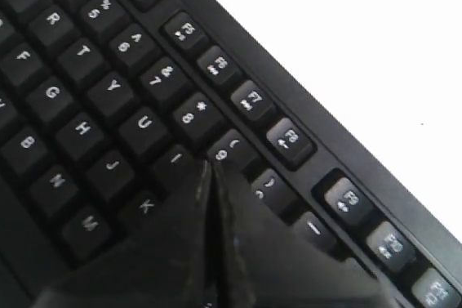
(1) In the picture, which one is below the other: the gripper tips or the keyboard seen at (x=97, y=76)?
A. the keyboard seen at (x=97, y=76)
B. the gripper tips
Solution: B. the gripper tips
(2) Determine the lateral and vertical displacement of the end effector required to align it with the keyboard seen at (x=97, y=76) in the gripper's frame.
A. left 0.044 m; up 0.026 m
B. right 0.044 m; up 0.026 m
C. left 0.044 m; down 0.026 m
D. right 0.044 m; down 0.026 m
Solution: A. left 0.044 m; up 0.026 m
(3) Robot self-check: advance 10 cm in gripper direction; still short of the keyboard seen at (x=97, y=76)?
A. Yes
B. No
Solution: B. No
